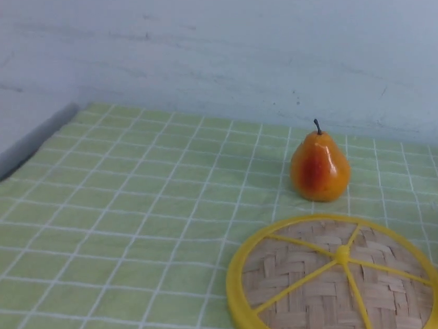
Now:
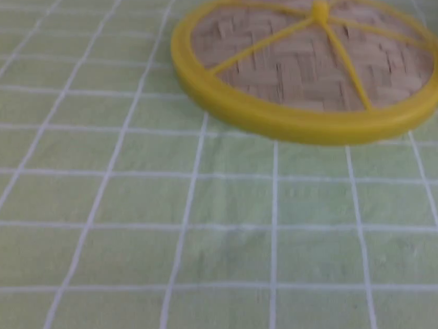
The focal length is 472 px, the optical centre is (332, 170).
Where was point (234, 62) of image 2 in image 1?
[274, 302]
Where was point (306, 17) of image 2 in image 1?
[332, 258]
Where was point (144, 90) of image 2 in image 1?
[202, 324]
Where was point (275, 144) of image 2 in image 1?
out of view
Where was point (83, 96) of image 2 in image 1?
[156, 328]
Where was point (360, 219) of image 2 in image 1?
out of view
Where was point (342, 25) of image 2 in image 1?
[360, 265]
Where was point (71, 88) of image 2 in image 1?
[147, 320]
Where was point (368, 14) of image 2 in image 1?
[381, 251]
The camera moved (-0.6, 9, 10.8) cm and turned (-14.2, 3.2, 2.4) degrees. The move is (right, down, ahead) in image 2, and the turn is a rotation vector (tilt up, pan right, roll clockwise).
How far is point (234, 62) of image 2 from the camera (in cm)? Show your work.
Match in image 1: (274, 302)
Lens distortion: small
With the camera's turn undone = (274, 302) rotated by (14.2, -3.2, -2.4) degrees = (253, 185)
Disparity in y = 185 - 62 = 123 px
Pixels from centre = 185 - 170 = 15 px
Depth = (focal length × move down - pixels from centre × move ahead) / disparity = (472 × 9 - 15 × 10.8) / 123 = (4248 - 162) / 123 = 4086 / 123 = 33.2 cm
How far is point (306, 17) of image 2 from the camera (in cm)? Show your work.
Match in image 1: (332, 258)
Lens distortion: small
With the camera's turn undone = (332, 258) rotated by (14.2, -3.2, -2.4) degrees = (307, 141)
Disparity in y = 141 - 17 = 124 px
Pixels from centre = 141 - 170 = -29 px
Depth = (focal length × move down - pixels from centre × move ahead) / disparity = (472 × 9 - (-29) × 10.8) / 124 = (4248 - (-313.2)) / 124 = 4561.2 / 124 = 36.8 cm
